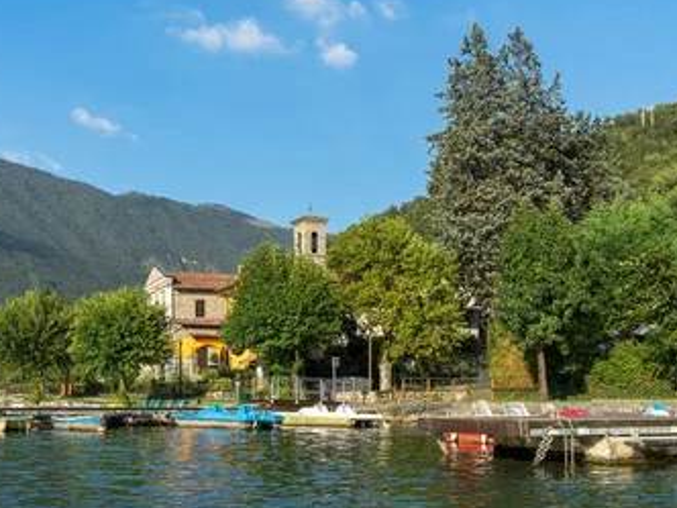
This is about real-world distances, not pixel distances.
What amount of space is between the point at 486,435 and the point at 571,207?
33.4 m

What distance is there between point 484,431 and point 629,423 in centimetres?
599

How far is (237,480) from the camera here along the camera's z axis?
112 ft

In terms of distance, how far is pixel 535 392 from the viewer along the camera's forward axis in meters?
65.6

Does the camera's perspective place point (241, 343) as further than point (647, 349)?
Yes

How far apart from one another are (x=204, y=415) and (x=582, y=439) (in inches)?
1302

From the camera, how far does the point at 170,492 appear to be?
101 ft

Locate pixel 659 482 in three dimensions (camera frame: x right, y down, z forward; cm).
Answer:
(1064, 758, 3338)

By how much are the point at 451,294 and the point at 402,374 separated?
9.04m

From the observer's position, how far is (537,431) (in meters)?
39.7

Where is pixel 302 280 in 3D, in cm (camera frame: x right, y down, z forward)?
(-282, 209, 7765)

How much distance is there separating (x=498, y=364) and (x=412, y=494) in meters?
38.5

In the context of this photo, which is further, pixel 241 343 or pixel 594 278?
pixel 241 343

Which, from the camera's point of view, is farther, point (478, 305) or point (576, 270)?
point (478, 305)

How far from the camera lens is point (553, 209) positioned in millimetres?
65113

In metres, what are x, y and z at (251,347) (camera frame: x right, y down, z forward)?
(-6.77, 7.32, 76.72)

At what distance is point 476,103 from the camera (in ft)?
236

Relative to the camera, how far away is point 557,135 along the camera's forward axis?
71.4 m

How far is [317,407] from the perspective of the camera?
6537cm

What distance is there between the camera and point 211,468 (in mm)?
38640

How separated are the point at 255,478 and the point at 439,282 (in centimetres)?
4125
